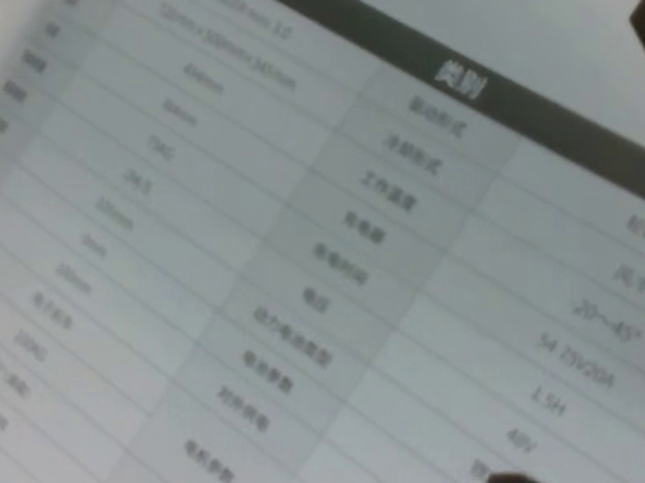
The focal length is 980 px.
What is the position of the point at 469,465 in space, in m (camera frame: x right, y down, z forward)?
(0.027, 0.041, 0.179)

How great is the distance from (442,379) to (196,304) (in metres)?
0.056

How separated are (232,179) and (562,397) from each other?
0.269ft

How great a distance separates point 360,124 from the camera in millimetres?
203

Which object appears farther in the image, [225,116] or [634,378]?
[225,116]

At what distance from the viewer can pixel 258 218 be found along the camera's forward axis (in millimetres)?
207

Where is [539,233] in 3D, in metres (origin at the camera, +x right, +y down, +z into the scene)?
(0.040, -0.001, 0.184)

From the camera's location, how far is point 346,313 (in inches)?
7.66

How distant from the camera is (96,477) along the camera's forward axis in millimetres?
205

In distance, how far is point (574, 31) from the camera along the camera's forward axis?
0.634ft

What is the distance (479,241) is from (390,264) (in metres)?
0.018

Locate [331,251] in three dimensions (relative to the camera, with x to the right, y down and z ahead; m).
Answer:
(0.002, 0.002, 0.199)

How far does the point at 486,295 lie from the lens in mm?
186

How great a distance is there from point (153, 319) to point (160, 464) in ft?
0.101

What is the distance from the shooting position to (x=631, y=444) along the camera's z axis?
17.0 centimetres

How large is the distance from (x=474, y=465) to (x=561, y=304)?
33mm

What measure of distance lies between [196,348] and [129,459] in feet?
0.088

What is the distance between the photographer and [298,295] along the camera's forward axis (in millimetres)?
199

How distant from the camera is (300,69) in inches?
8.32

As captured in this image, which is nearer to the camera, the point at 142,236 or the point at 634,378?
the point at 634,378
